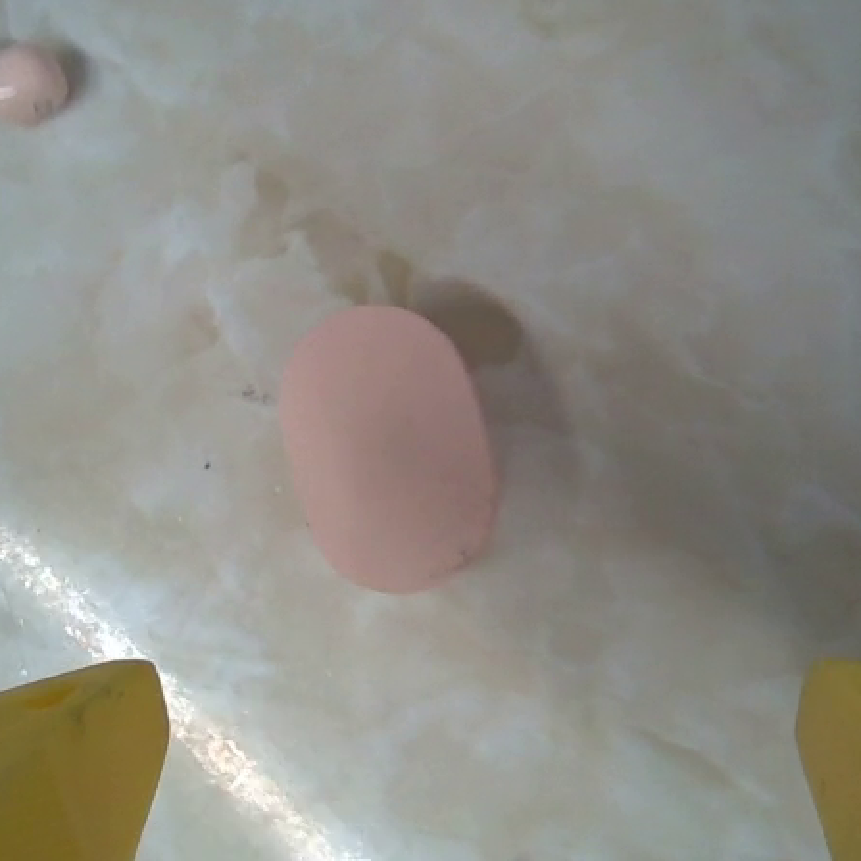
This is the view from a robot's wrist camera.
Query: What does the pink oval case measure across?
Result: 0.046 meters
Query: What is the Euclidean distance between the pink oval case at (387,446) and the lone pink bud at (18,81)?
Result: 0.122 meters
Query: What would a ruler say the pink oval case is, lengthwise?
Result: 0.067 meters
